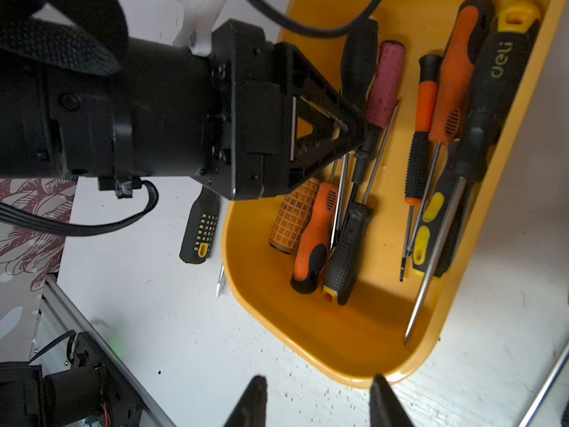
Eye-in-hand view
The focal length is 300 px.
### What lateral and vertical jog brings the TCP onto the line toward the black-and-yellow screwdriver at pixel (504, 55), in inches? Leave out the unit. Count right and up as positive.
[3.8, 3.5]

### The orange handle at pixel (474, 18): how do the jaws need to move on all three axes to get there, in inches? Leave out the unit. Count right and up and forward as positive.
[3.9, 4.3, 6.0]

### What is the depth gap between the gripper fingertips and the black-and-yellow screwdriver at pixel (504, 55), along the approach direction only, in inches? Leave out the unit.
4.3

